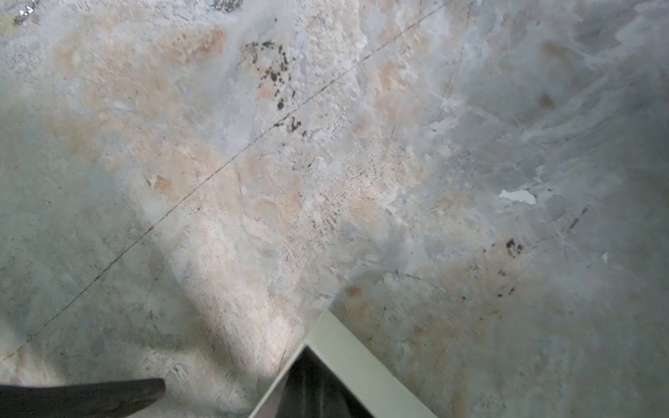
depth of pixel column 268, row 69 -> roughly 123 millimeters
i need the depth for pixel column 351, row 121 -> roughly 119 millimeters
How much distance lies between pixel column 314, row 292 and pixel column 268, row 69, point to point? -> roughly 87 millimeters
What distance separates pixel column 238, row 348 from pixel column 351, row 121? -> roughly 95 millimeters
